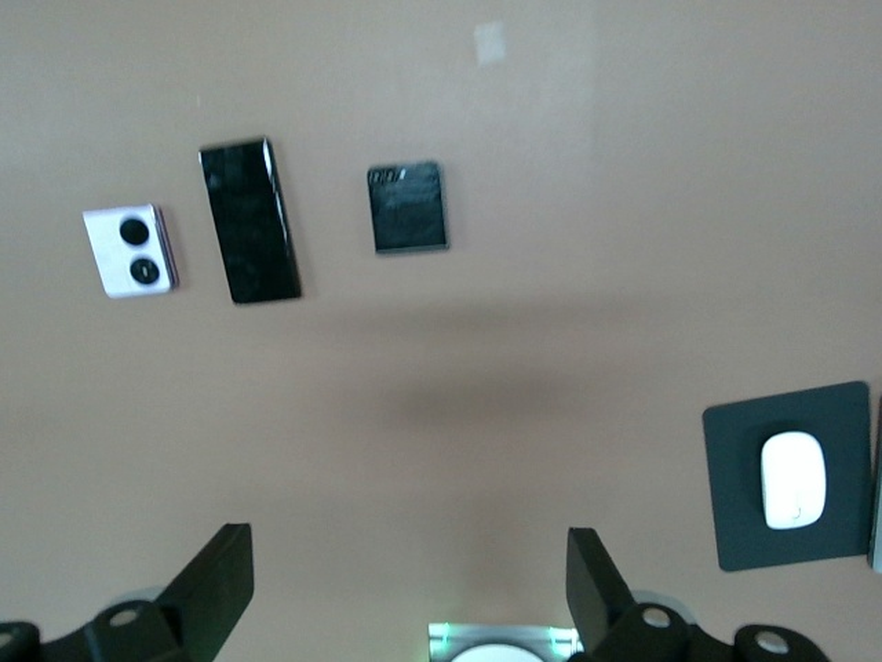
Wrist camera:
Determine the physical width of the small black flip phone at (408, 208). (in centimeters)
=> 6.9 centimeters
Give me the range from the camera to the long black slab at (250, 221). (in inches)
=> It's about 20.6 inches away.
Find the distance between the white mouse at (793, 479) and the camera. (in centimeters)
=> Close to 53.3 centimeters.
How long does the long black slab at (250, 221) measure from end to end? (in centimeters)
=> 15.4 centimeters end to end.
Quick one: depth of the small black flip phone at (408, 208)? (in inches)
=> 20.0 inches or so.
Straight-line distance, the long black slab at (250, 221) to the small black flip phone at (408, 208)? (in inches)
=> Straight line: 6.2 inches.
